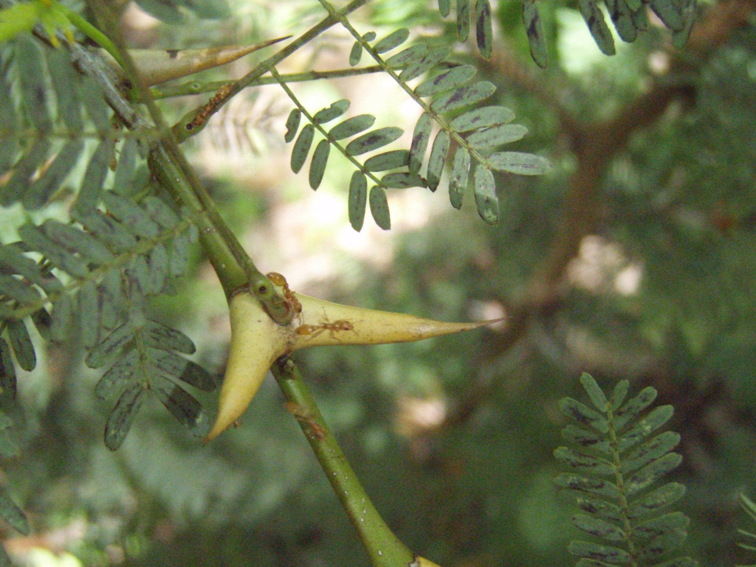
The paired thorn at pixel 302,334 has a depth from the camera of 76mm.
Along the camera's viewing axis, the green leaflet at pixel 620,492 is 88mm out.
Looking through the camera, the orange ant at pixel 325,327 is about 76mm away.
Along the camera's viewing axis, the spot at pixel 234,383 is 72mm out.
